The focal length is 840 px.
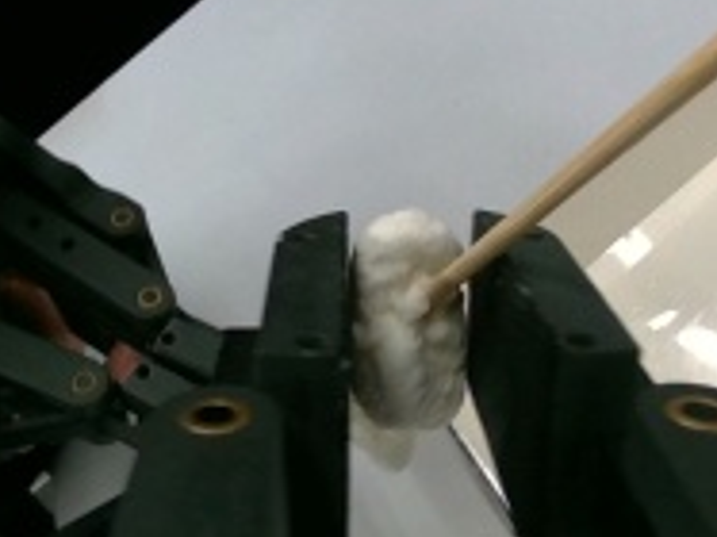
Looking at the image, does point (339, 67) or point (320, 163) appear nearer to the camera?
point (320, 163)

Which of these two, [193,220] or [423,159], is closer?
[423,159]

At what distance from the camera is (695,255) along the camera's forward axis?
0.187 metres

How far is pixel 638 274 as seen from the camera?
0.631 feet

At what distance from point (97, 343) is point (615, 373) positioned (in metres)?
0.140

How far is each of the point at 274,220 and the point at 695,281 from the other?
0.510ft

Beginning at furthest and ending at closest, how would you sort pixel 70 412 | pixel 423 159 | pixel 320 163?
pixel 320 163
pixel 423 159
pixel 70 412

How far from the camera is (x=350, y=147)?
0.297 metres

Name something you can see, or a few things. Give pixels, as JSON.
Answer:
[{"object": "skewer", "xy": [661, 93]}]

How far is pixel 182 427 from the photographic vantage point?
67 millimetres

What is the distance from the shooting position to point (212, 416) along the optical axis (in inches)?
2.79

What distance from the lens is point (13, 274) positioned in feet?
0.615

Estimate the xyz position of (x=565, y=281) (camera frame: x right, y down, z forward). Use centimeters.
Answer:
(2.1, 0.1, 8.5)

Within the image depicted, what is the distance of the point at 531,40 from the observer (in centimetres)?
27.4

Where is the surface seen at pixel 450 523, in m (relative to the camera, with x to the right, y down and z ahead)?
(0.020, 0.055, 0.184)

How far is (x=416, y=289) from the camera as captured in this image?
0.095 meters

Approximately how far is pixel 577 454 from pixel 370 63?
0.880 feet

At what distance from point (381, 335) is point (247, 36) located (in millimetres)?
346
